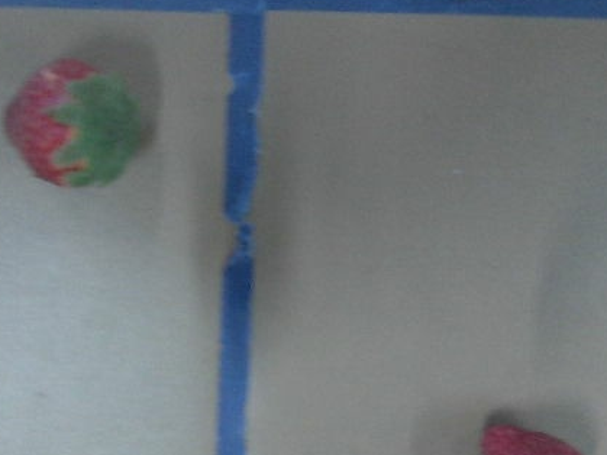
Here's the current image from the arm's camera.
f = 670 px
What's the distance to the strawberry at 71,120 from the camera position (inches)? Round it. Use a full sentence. From the lens, the strawberry at 71,120 is about 6 inches away.
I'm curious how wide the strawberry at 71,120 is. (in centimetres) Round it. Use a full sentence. A gripper closing on the strawberry at 71,120 needs an opening of about 3 centimetres.
